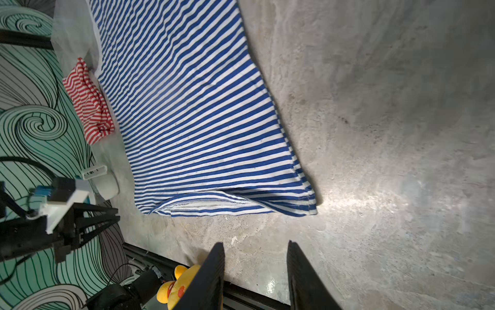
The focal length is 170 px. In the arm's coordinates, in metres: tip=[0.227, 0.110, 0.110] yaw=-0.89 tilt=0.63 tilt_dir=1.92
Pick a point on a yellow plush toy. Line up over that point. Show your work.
Yellow plush toy: pixel (172, 288)
Spot straight below the gripper: (252, 252)
Gap right in the picture ≈ -0.007 m
Gap up in the picture ≈ 0.013 m (measured parallel to the ground, though from here the point appears below the landing spot)
Picture right, in the arm's axes = (cos(yaw), sin(yaw)) = (cos(-0.89), sin(-0.89)) = (0.629, -0.777)
Picture up, in the arm's axes = (-sin(yaw), cos(yaw)) = (0.777, 0.629)
Move = gap right * picture right + gap up * picture up = -0.007 * (0.629, -0.777) + 0.013 * (0.777, 0.629) = (0.006, 0.014) m
New position = tip + move = (0.227, 0.110) + (0.006, 0.014) = (0.233, 0.124) m
Length of the move = sqrt(0.006^2 + 0.014^2) = 0.015 m
Lined up to begin with (within 0.02 m)? 0.015 < 0.02, so yes
